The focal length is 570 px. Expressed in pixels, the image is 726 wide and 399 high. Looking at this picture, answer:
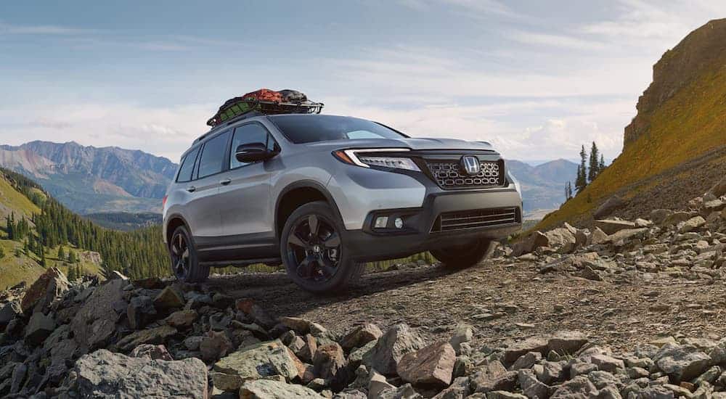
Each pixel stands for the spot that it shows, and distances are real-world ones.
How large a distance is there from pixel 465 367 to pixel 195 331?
3969 millimetres

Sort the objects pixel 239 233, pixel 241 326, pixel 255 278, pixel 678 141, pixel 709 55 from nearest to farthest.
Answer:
pixel 241 326, pixel 239 233, pixel 255 278, pixel 678 141, pixel 709 55

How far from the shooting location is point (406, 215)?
6074 millimetres

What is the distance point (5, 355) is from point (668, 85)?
230ft

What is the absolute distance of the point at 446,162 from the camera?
6.47m

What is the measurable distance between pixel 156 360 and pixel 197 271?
443cm

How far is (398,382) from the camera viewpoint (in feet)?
14.7

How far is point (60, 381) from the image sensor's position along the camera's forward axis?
698cm

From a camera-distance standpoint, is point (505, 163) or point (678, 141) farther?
point (678, 141)

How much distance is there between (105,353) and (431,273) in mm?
4537

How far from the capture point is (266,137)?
7480 mm

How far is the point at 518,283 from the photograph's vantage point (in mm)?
6656

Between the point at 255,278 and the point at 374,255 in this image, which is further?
the point at 255,278

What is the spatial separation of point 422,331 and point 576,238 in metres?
4.94

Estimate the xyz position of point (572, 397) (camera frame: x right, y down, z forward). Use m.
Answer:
(1.20, 1.14, 3.27)

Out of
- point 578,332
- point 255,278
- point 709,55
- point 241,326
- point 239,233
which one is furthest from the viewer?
point 709,55

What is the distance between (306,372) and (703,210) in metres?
8.91

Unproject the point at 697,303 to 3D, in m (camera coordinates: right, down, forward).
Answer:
(2.85, 0.89, 4.85)

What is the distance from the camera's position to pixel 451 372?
13.9 ft

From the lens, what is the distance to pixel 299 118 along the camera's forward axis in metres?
7.70

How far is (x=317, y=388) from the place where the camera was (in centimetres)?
480

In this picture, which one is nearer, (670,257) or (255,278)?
(670,257)

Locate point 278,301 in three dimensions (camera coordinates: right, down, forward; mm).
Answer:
(-1092, 1317, 7344)
